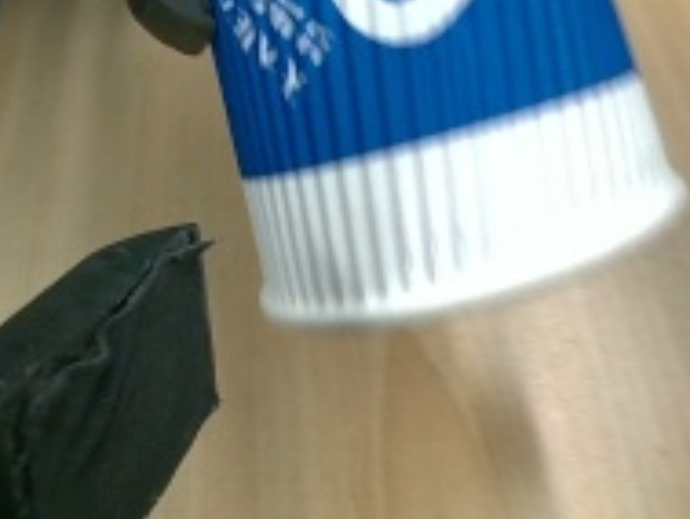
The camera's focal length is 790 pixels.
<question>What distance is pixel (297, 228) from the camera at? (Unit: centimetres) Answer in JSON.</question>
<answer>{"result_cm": 12}</answer>
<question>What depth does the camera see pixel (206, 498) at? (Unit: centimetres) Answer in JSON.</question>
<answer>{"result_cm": 20}</answer>
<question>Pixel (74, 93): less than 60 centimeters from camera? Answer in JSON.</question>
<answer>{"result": true}</answer>
